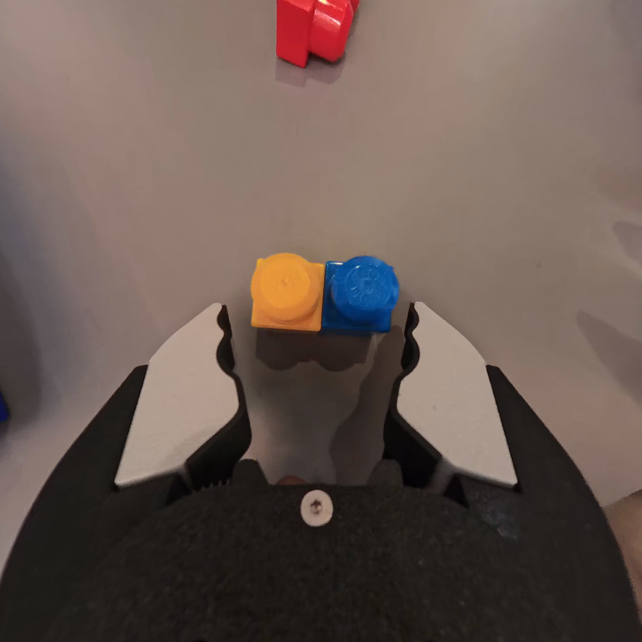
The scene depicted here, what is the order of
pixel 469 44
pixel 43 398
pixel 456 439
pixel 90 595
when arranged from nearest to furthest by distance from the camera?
pixel 90 595 → pixel 456 439 → pixel 43 398 → pixel 469 44

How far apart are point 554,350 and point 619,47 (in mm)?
213

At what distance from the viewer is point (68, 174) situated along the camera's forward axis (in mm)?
159

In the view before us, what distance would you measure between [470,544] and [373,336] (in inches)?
4.66

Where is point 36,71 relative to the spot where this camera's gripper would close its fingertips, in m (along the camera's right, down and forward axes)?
(-0.171, -0.141, 0.020)

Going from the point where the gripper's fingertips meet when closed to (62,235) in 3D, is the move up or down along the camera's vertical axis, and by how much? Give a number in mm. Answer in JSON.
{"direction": "up", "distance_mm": 40}

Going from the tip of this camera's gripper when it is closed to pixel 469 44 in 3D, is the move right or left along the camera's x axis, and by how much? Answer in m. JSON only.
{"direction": "right", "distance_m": 0.099}

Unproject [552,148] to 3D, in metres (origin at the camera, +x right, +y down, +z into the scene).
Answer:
(0.150, -0.111, 0.174)

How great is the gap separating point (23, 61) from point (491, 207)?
0.300 m

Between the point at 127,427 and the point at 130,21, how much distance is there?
0.810 feet

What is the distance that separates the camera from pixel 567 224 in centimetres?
17.0

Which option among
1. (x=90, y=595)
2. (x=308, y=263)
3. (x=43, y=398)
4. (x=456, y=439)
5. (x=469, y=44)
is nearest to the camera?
(x=90, y=595)

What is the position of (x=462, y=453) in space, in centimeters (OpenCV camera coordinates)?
(3.2, 3.0, 6.2)

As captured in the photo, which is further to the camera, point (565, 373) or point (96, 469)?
point (565, 373)

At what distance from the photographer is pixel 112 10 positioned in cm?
16.9

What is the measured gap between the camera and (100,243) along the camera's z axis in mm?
157

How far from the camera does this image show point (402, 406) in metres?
0.073

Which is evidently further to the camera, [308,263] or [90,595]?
[308,263]

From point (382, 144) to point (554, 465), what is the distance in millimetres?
181

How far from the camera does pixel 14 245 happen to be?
15.4 centimetres

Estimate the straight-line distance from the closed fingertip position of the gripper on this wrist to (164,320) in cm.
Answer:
9.0

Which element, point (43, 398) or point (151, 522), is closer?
point (151, 522)

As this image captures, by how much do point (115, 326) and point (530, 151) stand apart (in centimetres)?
27.7

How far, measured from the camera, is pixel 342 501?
50 mm

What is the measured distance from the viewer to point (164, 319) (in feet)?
0.509

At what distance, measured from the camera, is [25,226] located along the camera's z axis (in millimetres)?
155

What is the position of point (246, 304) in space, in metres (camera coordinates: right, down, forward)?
(-0.043, -0.010, 0.158)
